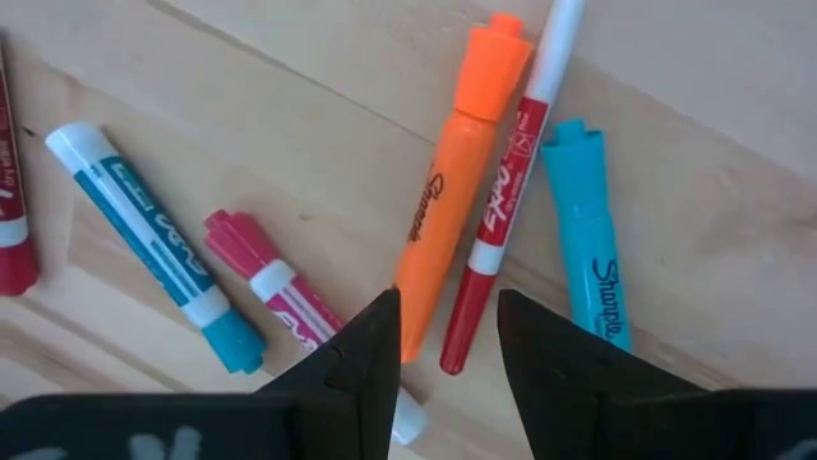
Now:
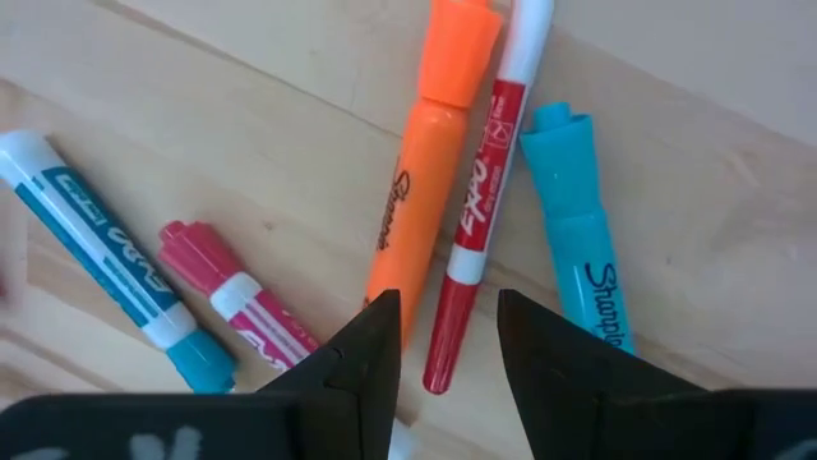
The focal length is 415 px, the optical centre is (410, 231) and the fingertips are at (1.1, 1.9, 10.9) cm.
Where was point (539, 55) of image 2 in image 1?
[561, 78]
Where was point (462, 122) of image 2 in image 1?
[491, 133]
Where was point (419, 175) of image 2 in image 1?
[451, 178]
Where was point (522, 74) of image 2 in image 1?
[546, 94]
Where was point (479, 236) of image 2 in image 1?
[499, 233]
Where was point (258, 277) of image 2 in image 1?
[293, 264]
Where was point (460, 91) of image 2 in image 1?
[491, 107]
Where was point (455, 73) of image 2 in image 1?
[487, 91]
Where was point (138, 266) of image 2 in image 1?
[181, 250]
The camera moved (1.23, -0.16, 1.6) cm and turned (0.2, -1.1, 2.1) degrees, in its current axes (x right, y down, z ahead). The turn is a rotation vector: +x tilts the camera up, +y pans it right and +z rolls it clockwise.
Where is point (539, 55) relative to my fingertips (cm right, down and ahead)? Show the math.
Same point in image 1: (561, 78)
Lens distortion: small
Without the rotation = (561, 78) rotated by (-0.2, 1.1, -2.1) degrees = (564, 73)
Shift in x = 564 - 539 = 25 px
Pixels from centre = 564 - 410 = 154 px
Depth = (focal length · move right - pixels from centre · move ahead) / shift = (415 · 1.23 - 154 · 1.6) / 25 = (510.45 - 246.4) / 25 = 264.05 / 25 = 10.6 cm
Right of the camera = (x - centre x) · depth / focal length = (539 - 410) · 10.6 / 415 = 3.3 cm
Down from the camera = (y - centre y) · depth / focal length = (55 - 231) · 10.6 / 415 = -4.5 cm
From the fingertips = (right, down, depth) - fingertips = (3.3, -4.5, 10.6) - (1.1, 1.9, 10.9) = (2.2, -6.4, -0.3) cm
Between the fingers? no
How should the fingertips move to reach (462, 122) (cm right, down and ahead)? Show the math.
Same point in image 1: (491, 133)
Lens distortion: small
Without the rotation = (491, 133) rotated by (-0.2, 1.1, -2.1) degrees = (496, 131)
Shift in x = 496 - 462 = 34 px
Pixels from centre = 496 - 410 = 86 px
Depth = (focal length · move right - pixels from centre · move ahead) / shift = (415 · 1.23 - 86 · 1.6) / 34 = (510.45 - 137.6) / 34 = 372.85 / 34 = 11.0 cm
Right of the camera = (x - centre x) · depth / focal length = (462 - 410) · 11.0 / 415 = 1.4 cm
Down from the camera = (y - centre y) · depth / focal length = (122 - 231) · 11.0 / 415 = -2.9 cm
From the fingertips = (right, down, depth) - fingertips = (1.4, -2.9, 11.0) - (1.1, 1.9, 10.9) = (0.3, -4.8, 0.1) cm
Between the fingers? no
